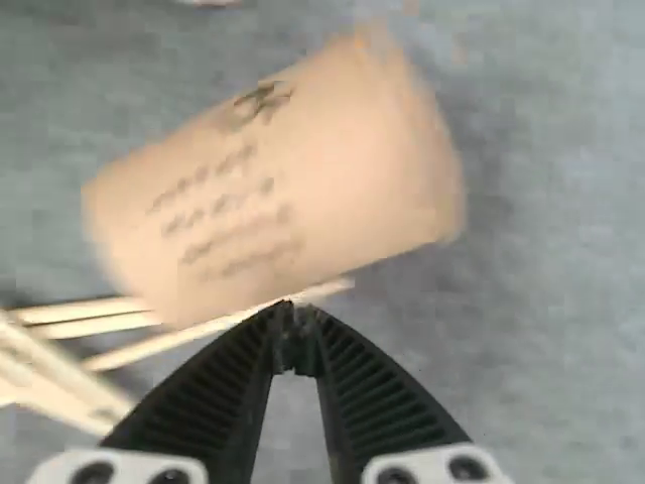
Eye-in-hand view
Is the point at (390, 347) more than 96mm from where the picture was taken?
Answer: yep
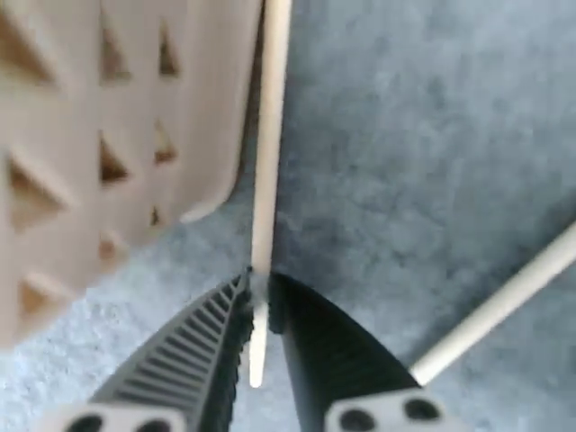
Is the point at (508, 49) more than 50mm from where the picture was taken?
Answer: yep
